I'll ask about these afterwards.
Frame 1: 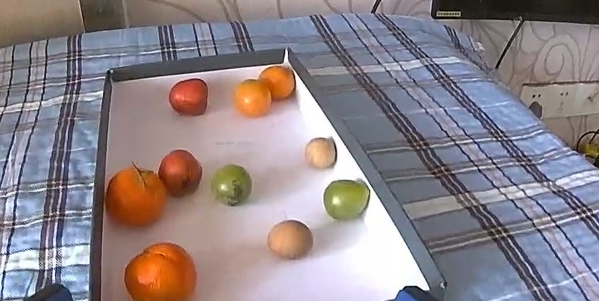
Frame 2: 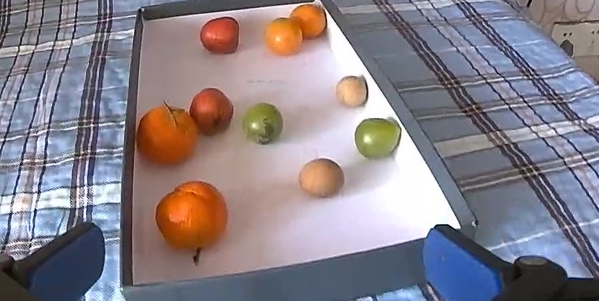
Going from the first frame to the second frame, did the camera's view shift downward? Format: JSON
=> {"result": "yes"}
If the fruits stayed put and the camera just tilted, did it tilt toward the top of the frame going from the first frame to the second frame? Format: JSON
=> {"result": "no"}
